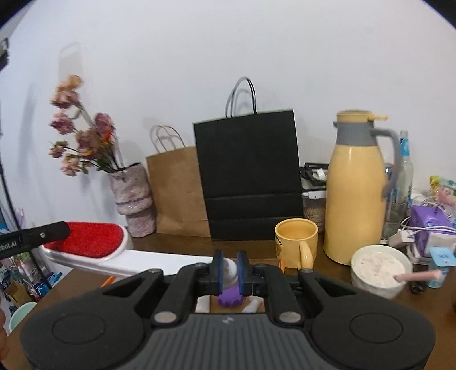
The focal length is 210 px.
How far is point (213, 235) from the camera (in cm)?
59.9
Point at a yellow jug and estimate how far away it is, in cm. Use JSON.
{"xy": [356, 193], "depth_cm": 33.8}
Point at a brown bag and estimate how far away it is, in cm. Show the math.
Pixel: (179, 191)
Opposite edges: (168, 126), (183, 235)
Apparent size = sqrt((183 - 168)**2 + (235 - 126)**2) = 110 px
Physical size ~ 34.8 cm
Distance from the camera = focal length * physical size / apparent size = 210 * 34.8 / 110 = 66.4 cm
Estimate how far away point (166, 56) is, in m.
0.525
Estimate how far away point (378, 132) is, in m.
0.293
